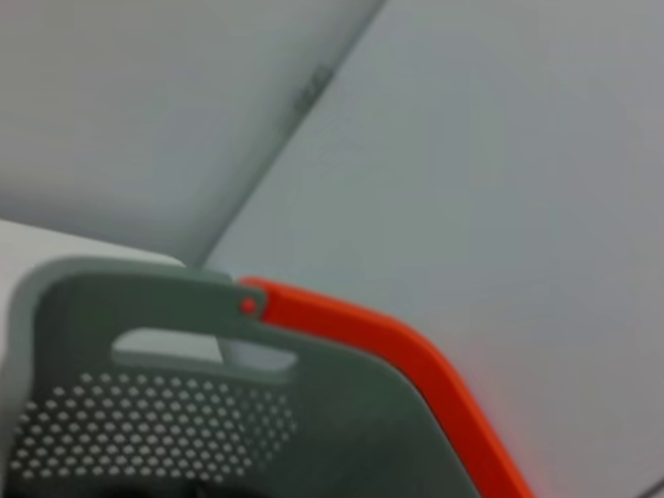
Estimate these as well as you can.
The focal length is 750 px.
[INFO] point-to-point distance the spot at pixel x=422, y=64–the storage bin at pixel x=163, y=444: 30.4cm
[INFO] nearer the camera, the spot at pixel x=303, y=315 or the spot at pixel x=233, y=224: The spot at pixel x=303, y=315
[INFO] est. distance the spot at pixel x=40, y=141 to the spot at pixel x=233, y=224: 18.3cm
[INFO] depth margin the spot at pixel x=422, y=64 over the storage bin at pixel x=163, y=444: 10.0cm
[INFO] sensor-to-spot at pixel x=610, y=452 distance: 36.3cm
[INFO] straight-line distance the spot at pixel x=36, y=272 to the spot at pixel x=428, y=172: 27.8cm
